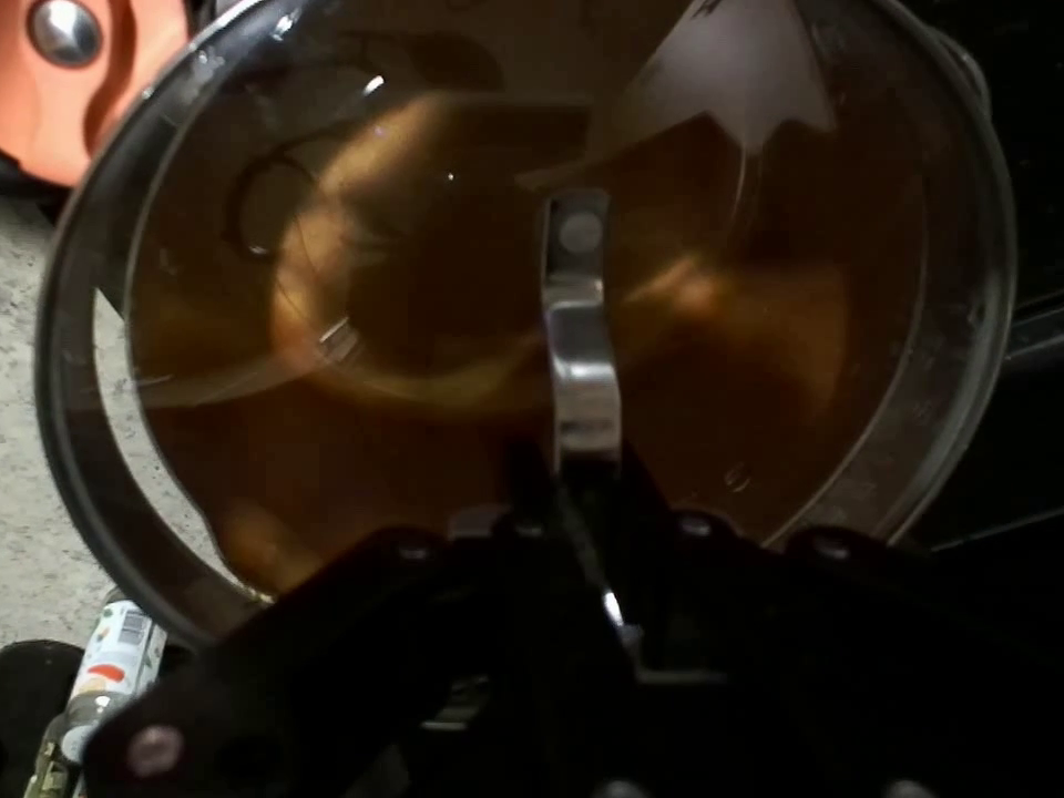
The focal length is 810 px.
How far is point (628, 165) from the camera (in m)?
0.203
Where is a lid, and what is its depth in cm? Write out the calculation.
Pixel: (769, 125)
Edges: (45, 296), (1011, 296)
Size in the image = 1011 - 45 = 966 px
Actual size ~ 21.5 cm
Distance from the camera = focal length * actual size / size in the image = 810 * 21.5 / 966 = 18.0 cm
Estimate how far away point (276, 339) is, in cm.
22.5
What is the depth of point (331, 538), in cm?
23.1
